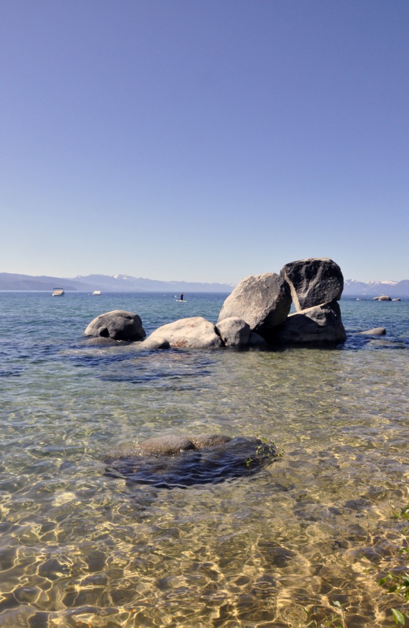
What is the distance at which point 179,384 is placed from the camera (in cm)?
1261

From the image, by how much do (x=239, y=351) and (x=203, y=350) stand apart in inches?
72.3

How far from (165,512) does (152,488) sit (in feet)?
2.31

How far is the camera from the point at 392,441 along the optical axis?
773 centimetres

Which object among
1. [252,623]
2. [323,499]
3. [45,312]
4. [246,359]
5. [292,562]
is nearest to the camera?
[252,623]

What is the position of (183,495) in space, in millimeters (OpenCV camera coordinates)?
(-309, 2722, 5840)

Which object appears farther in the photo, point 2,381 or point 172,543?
point 2,381

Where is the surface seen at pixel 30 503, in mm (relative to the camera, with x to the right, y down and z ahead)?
(-2476, 2703, 5535)

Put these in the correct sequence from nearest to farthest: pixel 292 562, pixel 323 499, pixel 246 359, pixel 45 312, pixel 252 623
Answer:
1. pixel 252 623
2. pixel 292 562
3. pixel 323 499
4. pixel 246 359
5. pixel 45 312

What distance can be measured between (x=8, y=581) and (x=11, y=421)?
5.22 metres

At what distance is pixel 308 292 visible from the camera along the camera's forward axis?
76.0ft

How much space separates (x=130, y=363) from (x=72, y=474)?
9789 millimetres

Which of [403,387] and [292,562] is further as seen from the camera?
[403,387]

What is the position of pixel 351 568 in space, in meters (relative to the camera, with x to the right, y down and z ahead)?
(1.62, 2.81, 4.29)

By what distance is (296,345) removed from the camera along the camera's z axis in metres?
21.3

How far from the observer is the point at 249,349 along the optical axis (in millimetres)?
19547

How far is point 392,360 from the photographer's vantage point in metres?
17.1

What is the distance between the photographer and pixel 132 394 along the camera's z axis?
1134 cm

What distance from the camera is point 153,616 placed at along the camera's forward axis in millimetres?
3709

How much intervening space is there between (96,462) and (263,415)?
14.1 feet

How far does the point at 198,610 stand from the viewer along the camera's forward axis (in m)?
3.76

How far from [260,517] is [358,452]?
292 centimetres

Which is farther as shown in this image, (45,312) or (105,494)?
(45,312)
